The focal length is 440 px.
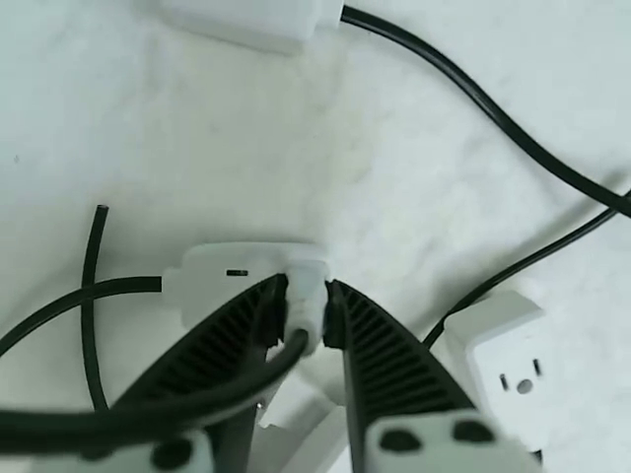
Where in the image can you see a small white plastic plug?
[304, 307]

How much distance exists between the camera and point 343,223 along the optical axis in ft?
0.507

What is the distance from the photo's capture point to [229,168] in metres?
0.150

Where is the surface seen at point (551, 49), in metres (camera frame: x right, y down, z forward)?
(0.078, -0.065, 0.155)

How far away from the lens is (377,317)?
4.51 inches

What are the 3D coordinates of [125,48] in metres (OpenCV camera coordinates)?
(-0.064, -0.060, 0.143)

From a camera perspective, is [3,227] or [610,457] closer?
[3,227]

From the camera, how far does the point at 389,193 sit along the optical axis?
155mm

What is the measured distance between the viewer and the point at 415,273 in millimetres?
158

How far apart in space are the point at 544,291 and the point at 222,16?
5.76 inches

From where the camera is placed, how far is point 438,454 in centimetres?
7.2

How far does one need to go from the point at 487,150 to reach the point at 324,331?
87 mm

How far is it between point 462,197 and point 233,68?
0.090 meters

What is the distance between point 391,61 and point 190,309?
10.8 cm

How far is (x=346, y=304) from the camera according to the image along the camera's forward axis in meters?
0.122

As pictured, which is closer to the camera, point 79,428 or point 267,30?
point 79,428

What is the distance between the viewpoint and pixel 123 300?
0.495 ft

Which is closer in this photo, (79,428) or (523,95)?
(79,428)
